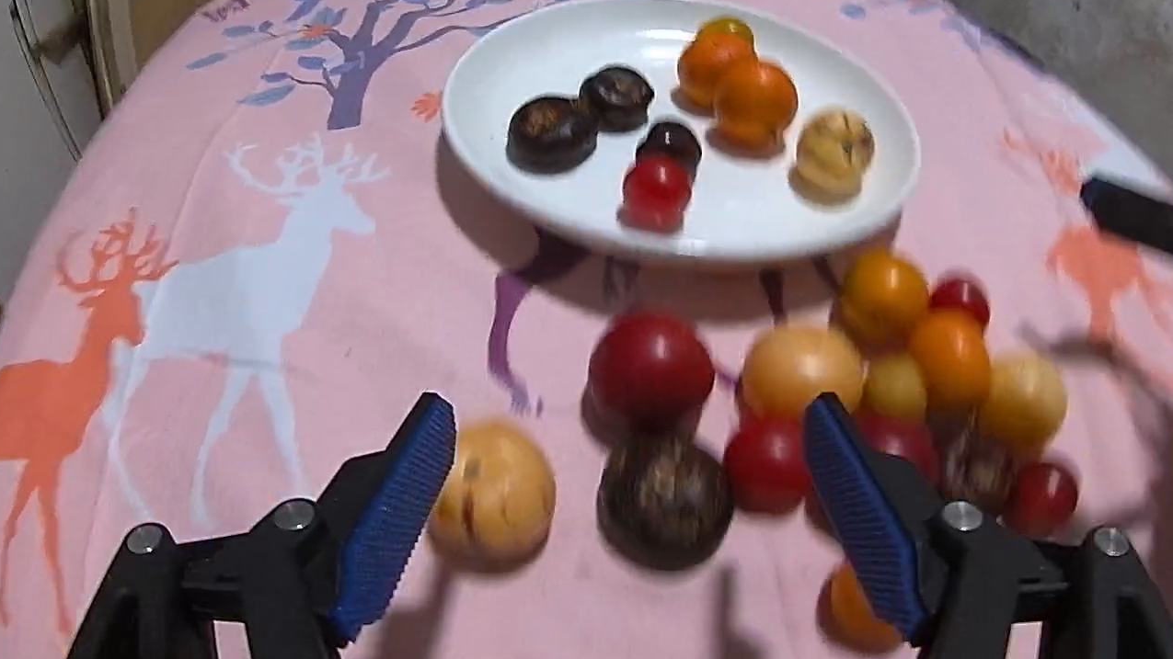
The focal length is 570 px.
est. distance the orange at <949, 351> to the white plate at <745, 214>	11 cm
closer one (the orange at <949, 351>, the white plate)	The orange
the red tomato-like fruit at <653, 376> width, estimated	4 cm
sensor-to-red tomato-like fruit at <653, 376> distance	17 cm
